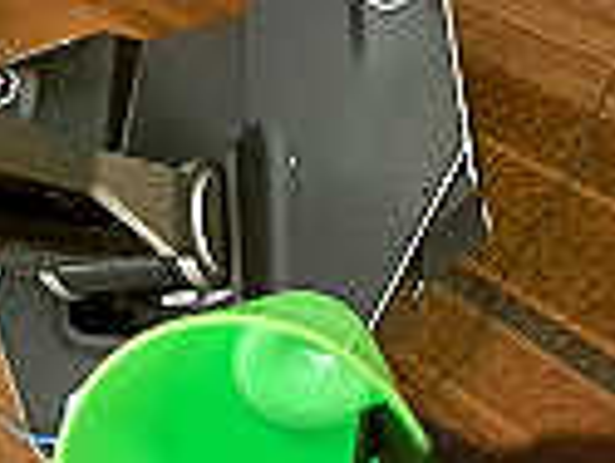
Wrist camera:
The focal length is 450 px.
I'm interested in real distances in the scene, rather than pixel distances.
How far apart, point to point, are the point at (386, 41) and the point at (204, 169)?
My estimate is 224 mm.
Measure how far the point at (130, 81) and the point at (558, 366) are from each other.
Best guess: 704 mm.
is the point at (558, 366) further away than 1000 mm from cam
True or false?
False
Farther one, the point at (386, 41) or the point at (130, 81)?
My answer is the point at (130, 81).
Please tell me whether the point at (204, 169) or the point at (533, 307) is farther from the camera.
I think the point at (533, 307).
Depth reading at the point at (533, 105)?
663 mm from the camera.
Estimate the true distance between the point at (405, 86) and the point at (533, 307).
I get 401 mm.
What's the distance to the point at (405, 86) from the camera position?
435 mm.
